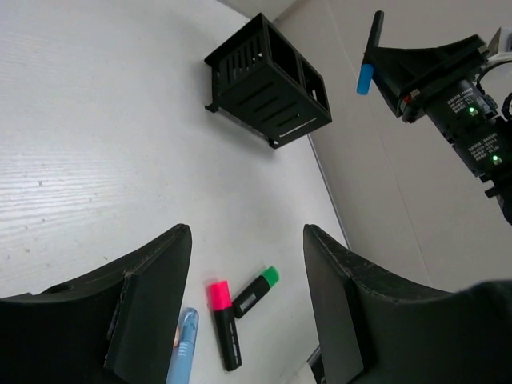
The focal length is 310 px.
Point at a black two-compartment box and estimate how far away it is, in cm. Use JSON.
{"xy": [266, 84], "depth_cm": 46.0}
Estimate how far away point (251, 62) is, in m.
0.460
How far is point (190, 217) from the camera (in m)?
0.403
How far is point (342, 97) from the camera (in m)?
0.793
